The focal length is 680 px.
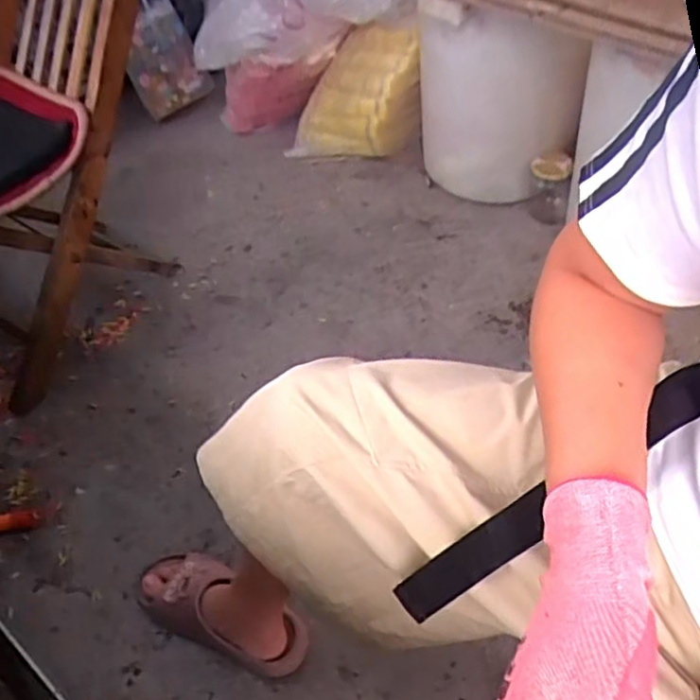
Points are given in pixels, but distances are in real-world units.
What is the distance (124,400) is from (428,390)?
0.743 meters

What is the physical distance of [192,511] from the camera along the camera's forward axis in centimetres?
101.1

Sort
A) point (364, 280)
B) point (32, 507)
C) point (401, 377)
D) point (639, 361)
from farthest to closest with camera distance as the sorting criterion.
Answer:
point (364, 280)
point (32, 507)
point (401, 377)
point (639, 361)

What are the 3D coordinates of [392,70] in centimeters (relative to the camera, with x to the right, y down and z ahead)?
(8.6, -57.2, 138.4)

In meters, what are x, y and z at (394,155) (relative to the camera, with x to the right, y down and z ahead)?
(0.101, -0.438, 1.523)

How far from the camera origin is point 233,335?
1.221m

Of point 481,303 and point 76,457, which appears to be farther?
point 481,303

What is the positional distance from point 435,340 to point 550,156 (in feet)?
1.446

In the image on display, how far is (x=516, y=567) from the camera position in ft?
1.568

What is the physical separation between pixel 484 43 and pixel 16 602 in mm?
1150

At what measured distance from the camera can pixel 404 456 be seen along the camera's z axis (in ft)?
1.770

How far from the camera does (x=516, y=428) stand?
0.530m

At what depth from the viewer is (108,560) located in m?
0.970

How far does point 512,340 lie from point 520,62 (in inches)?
19.60

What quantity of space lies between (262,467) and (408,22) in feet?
3.364

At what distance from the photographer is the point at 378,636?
70.6 cm

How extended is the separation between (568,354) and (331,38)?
1208 millimetres

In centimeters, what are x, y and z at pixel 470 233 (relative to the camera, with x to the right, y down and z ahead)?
(24.8, -24.0, 139.0)

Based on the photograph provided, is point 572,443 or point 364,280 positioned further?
point 364,280

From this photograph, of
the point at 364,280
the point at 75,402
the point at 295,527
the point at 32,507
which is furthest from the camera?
the point at 364,280

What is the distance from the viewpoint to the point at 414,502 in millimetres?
529

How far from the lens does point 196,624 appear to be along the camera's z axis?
88.7cm

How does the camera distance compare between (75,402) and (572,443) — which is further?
(75,402)
